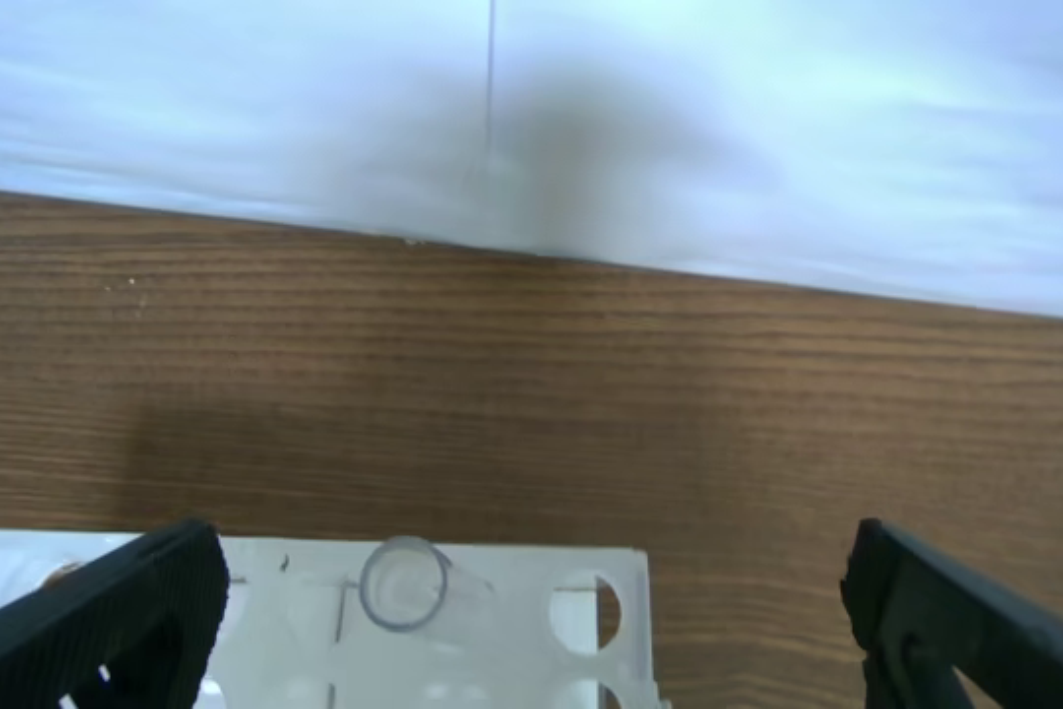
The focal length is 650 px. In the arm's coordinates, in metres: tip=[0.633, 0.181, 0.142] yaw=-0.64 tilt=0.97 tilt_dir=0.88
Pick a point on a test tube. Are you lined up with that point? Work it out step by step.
Test tube: at (445, 613)
Spot straight below the gripper: (512, 605)
Gap right in the image ≈ -0.016 m
Gap up in the image ≈ -0.002 m
Image right, in the arm's axes = (cos(yaw), sin(yaw)) = (cos(-0.64), sin(-0.64)) = (0.802, -0.597)
Image up, in the arm's axes = (-sin(yaw), cos(yaw)) = (0.597, 0.802)
Move = gap right × image right + gap up × image up = -0.016 × (0.802, -0.597) + (-0.002) × (0.597, 0.802) = (-0.014, 0.008) m
Goal = tip + move = (0.633, 0.181) + (-0.014, 0.008) = (0.619, 0.189) m
Length of the move = √((-0.014)² + 0.008²) = 0.016 m
Lined up (within 0.02 m)? 0.016 < 0.02, so yes
